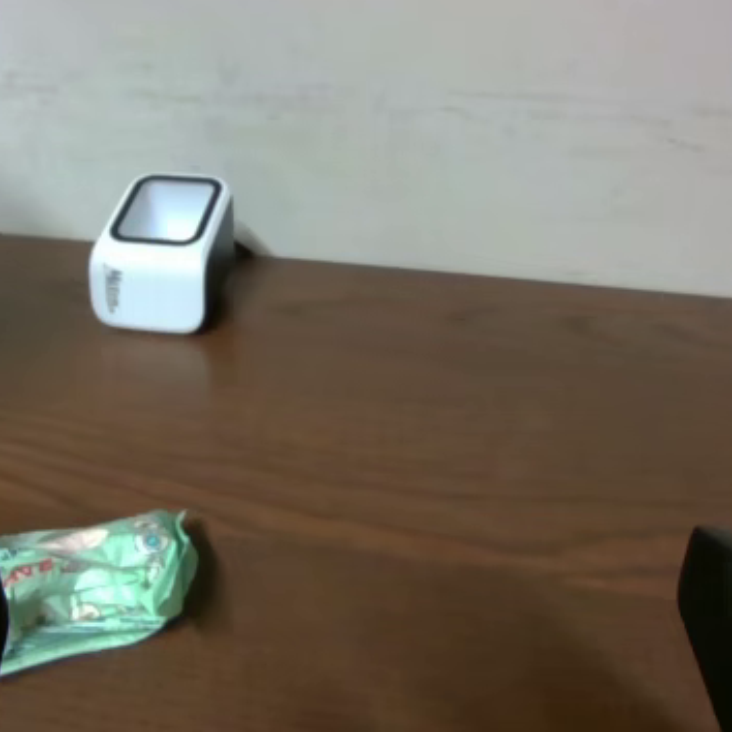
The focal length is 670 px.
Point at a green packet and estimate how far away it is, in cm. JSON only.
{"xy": [96, 580], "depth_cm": 25.6}
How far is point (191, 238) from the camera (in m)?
0.492
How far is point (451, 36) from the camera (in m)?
0.522
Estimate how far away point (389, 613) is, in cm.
29.4
